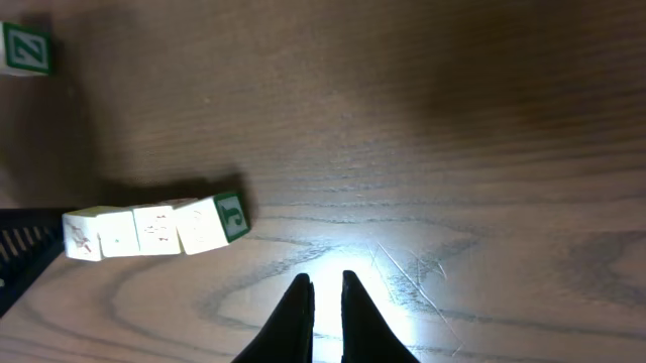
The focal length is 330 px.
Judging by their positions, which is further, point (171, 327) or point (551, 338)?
point (171, 327)

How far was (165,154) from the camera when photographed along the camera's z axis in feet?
0.750

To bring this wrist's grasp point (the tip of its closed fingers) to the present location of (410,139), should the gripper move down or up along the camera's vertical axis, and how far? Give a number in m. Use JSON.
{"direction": "up", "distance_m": 0.058}

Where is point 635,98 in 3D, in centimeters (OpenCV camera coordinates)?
(15.2, -3.9, 15.7)

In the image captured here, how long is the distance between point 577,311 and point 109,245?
11.06 inches

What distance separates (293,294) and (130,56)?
0.740 feet

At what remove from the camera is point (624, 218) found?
6.43 inches

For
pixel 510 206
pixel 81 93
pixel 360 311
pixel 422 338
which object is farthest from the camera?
pixel 81 93

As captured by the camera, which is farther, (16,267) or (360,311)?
(16,267)

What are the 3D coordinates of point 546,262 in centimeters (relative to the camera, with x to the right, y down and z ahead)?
(12.2, 4.5, 17.5)

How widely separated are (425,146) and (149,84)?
0.617ft

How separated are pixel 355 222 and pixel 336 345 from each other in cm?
8.4

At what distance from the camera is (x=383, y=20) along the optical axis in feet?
0.597

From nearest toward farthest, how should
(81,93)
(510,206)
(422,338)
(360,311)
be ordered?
(360,311) → (510,206) → (422,338) → (81,93)

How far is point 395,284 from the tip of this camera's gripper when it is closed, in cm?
11.6

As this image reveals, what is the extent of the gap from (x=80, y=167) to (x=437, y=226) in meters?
0.262

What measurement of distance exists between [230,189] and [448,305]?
0.153 m

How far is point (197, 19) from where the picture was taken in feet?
0.691

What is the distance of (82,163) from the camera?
24.9cm

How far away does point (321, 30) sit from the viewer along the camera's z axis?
191mm

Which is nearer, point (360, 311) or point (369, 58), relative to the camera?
point (360, 311)

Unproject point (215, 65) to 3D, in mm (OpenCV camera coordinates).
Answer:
(-68, -74, 211)

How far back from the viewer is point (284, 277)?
0.216 metres

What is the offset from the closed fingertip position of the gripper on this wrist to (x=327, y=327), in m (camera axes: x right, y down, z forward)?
(0.005, 0.061, 0.118)

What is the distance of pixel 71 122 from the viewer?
24.7 cm

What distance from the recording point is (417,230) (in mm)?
190

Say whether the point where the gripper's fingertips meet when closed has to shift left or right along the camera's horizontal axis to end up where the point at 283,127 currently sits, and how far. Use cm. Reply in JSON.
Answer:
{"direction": "left", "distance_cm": 2.3}
